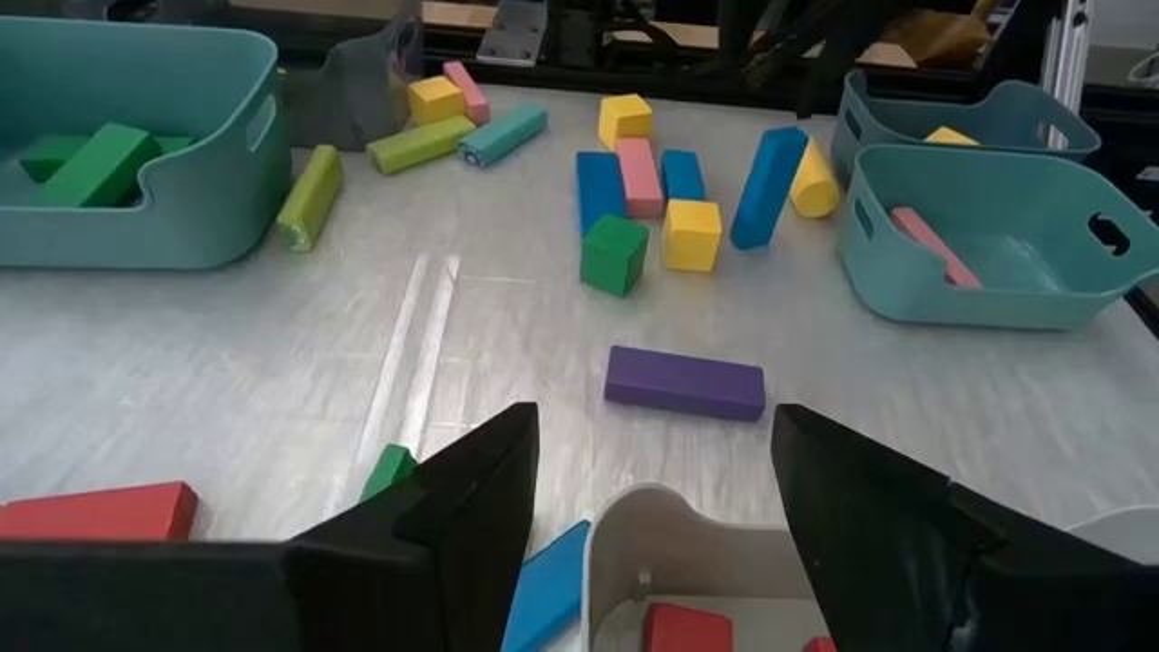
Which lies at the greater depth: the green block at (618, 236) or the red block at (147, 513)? The green block.
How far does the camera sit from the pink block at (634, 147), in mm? Around 417mm.
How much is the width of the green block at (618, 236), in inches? Around 1.4in.
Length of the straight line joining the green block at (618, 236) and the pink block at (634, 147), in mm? Around 121mm.
